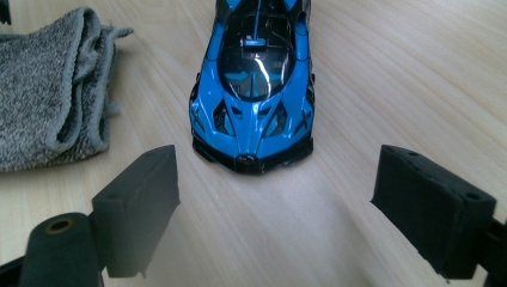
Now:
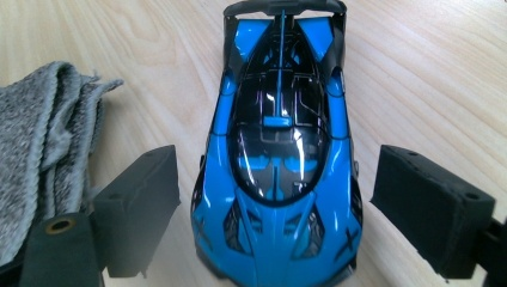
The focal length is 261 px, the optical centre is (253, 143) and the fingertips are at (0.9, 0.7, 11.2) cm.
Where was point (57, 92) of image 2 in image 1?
[84, 29]
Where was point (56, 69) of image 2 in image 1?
[83, 11]
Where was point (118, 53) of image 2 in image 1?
[127, 15]
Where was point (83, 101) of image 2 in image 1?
[102, 39]
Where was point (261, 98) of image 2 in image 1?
[243, 30]
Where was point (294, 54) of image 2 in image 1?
[271, 5]
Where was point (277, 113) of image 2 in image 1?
[254, 37]
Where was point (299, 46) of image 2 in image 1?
out of view
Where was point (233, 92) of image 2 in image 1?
[222, 32]
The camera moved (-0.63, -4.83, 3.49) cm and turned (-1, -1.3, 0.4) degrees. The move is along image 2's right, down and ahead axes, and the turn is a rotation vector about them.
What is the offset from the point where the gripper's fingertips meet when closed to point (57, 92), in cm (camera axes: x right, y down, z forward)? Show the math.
Match in image 1: (84, 29)
Lens distortion: small
Corrected for the turn = (84, 29) rotated by (1, 1.3, -0.4) degrees = (90, 26)
Shift in y = 26 − 92 = -66 px
Pixels from centre = 26 − 143 = -117 px
Depth = (focal length × move down − pixels from centre × move ahead) ÷ shift = (261 × (-4.83) − (-117) × 3.49) ÷ (-66) = (-1260.63 − (-408.33)) ÷ (-66) = -852.3 ÷ (-66) = 12.9 cm
Right of the camera = (x − centre x) × depth ÷ focal length = (57 − 253) × 12.9 ÷ 261 = -9.7 cm
Down from the camera = (y − centre y) × depth ÷ focal length = (92 − 143) × 12.9 ÷ 261 = -2.5 cm
From the fingertips = (right, down, depth) − fingertips = (-9.7, -2.5, 12.9) − (0.9, 0.7, 11.2) = (-10.6, -3.2, 1.7) cm
Is that point where the fingertips would close? no
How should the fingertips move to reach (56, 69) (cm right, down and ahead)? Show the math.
Match in image 1: (83, 11)
Lens distortion: small
Corrected for the turn = (83, 11) rotated by (1, 1.3, -0.4) degrees = (89, 8)
Shift in y = 8 − 69 = -61 px
Pixels from centre = 8 − 143 = -135 px
Depth = (focal length × move down − pixels from centre × move ahead) ÷ shift = (261 × (-4.83) − (-135) × 3.49) ÷ (-61) = (-1260.63 − (-471.15)) ÷ (-61) = -789.48 ÷ (-61) = 12.9 cm
Right of the camera = (x − centre x) × depth ÷ focal length = (56 − 253) × 12.9 ÷ 261 = -9.7 cm
Down from the camera = (y − centre y) × depth ÷ focal length = (69 − 143) × 12.9 ÷ 261 = -3.7 cm
From the fingertips = (right, down, depth) − fingertips = (-9.7, -3.7, 12.9) − (0.9, 0.7, 11.2) = (-10.6, -4.4, 1.7) cm
Is that point where the fingertips would close? no
